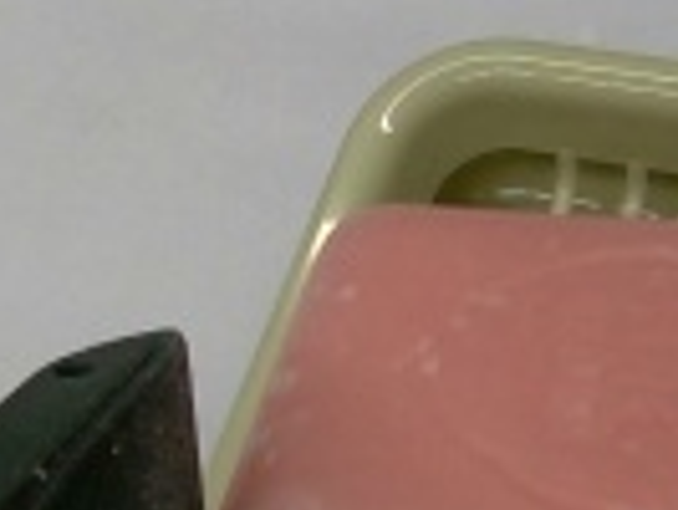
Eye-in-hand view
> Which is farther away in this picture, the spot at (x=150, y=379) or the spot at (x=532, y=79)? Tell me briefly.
The spot at (x=532, y=79), I'd say.
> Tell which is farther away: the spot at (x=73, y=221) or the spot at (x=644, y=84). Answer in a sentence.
The spot at (x=73, y=221), it's more distant.
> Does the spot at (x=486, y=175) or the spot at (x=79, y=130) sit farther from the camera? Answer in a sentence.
The farther one is the spot at (x=79, y=130).
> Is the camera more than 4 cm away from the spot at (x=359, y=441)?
yep
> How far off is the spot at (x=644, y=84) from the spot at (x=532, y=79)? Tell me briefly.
Straight line: 1.5 cm.
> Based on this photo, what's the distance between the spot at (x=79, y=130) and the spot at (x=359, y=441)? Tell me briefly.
Somewhere around 13.4 cm.
